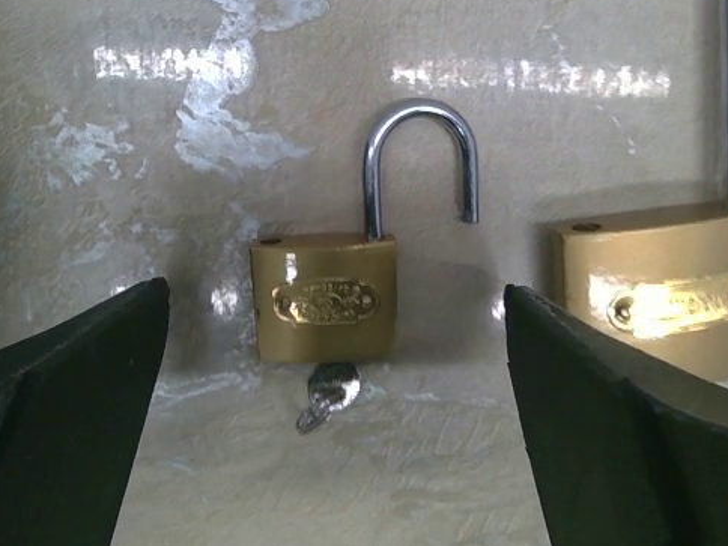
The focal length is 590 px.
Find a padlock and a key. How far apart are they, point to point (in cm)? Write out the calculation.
Padlock: at (324, 298), depth ≈ 14.6 cm
Key: at (328, 394), depth ≈ 16.3 cm
Gap in the image plane ≈ 3.0 cm
Depth gap = 16.3 − 14.6 = 1.7 cm
Straight-line distance = √(gap in the image plane² + depth gap²) = √(3.0² + 1.7²) = 3.4 cm
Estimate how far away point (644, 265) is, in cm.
14.5
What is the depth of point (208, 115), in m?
0.148
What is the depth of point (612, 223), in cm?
15.1
